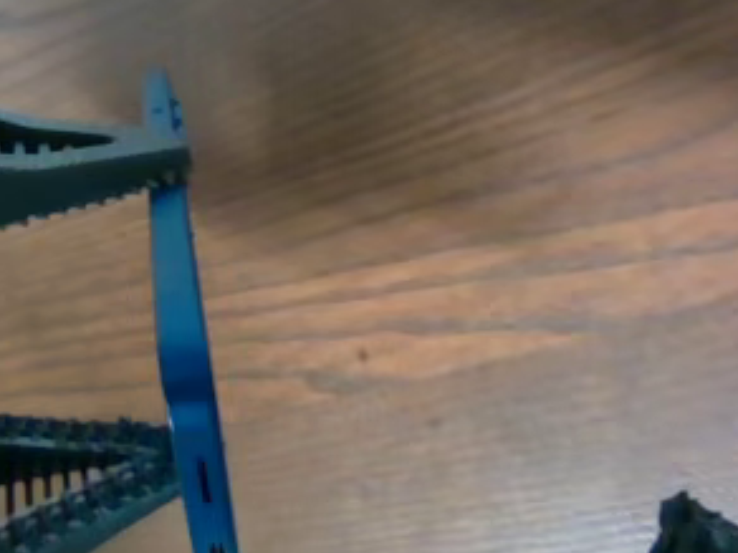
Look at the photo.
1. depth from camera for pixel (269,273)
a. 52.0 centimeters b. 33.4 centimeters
b. 33.4 centimeters
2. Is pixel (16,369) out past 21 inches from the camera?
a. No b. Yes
a. No
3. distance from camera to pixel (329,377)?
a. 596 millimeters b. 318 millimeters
b. 318 millimeters
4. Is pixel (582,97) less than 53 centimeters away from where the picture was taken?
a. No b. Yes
b. Yes
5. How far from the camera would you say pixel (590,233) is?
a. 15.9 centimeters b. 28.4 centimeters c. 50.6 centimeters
b. 28.4 centimeters
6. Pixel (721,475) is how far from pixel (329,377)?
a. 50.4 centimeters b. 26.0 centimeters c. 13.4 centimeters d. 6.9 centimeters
c. 13.4 centimeters
